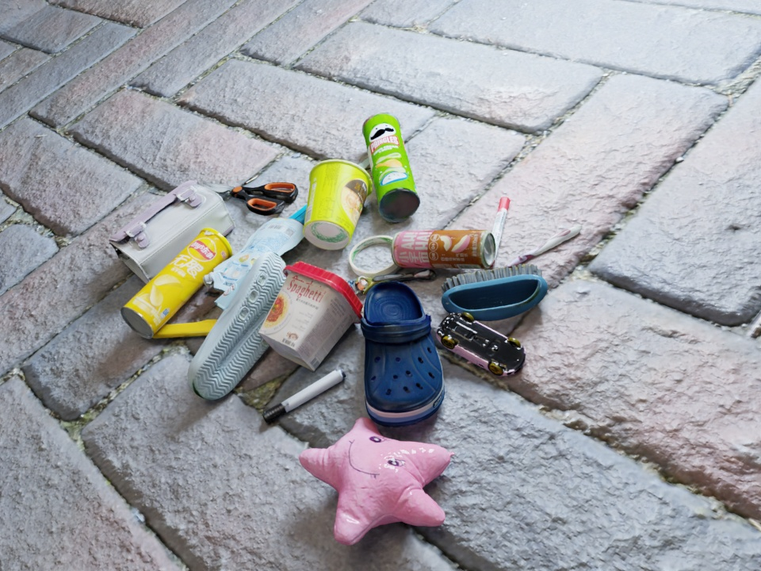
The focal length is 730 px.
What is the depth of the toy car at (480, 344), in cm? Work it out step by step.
Edge pixels: (440, 322), (522, 366)
True size across the line of sight: about 12.5 cm
Size in pixels = sqrt((522 - 440)^2 + (366 - 322)^2) = 93 px
Depth = focal length * true size / size in pixels = 730 * 12.5 / 93 = 98.1 cm
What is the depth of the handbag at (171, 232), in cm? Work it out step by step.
Edge pixels: (119, 257), (222, 197)
True size across the line of sight: about 22.0 cm
Size in pixels = sqrt((222 - 119)^2 + (257 - 197)^2) = 119 px
Depth = focal length * true size / size in pixels = 730 * 22.0 / 119 = 135.0 cm
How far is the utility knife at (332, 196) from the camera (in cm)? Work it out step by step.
Edge pixels: (336, 159), (336, 234)
True size across the line of sight: about 13.7 cm
Size in pixels = 234 - 159 = 75 px
Depth = focal length * true size / size in pixels = 730 * 13.7 / 75 = 133.3 cm
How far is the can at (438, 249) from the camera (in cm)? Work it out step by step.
Edge pixels: (392, 249), (495, 249)
True size across the line of sight: about 15.5 cm
Size in pixels = 495 - 392 = 103 px
Depth = focal length * true size / size in pixels = 730 * 15.5 / 103 = 109.9 cm
